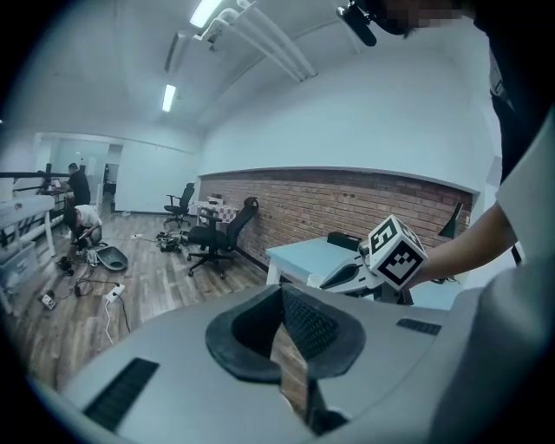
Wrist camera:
pixel (330, 210) range from camera - 1.25 m
distance camera to pixel (214, 202) - 2.33 m
real distance pixel (261, 109) to pixel (330, 210) - 2.01 m
pixel (227, 125) distance from viewpoint - 2.60 m
further back: pixel (283, 116) or pixel (368, 212) - Pixel (283, 116)
pixel (261, 109) camera range - 1.81 m
